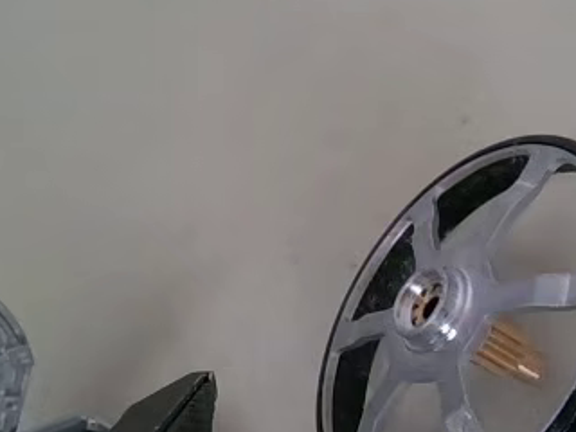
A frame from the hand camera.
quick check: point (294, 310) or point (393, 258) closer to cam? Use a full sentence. Between point (294, 310) and point (393, 258), the one closer to the camera is point (393, 258).
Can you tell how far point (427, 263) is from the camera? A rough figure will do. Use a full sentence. As far as I can tell, point (427, 263) is 14cm from the camera.
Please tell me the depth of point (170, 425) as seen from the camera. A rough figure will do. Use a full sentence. Relative to the camera, point (170, 425) sits at a depth of 9cm.
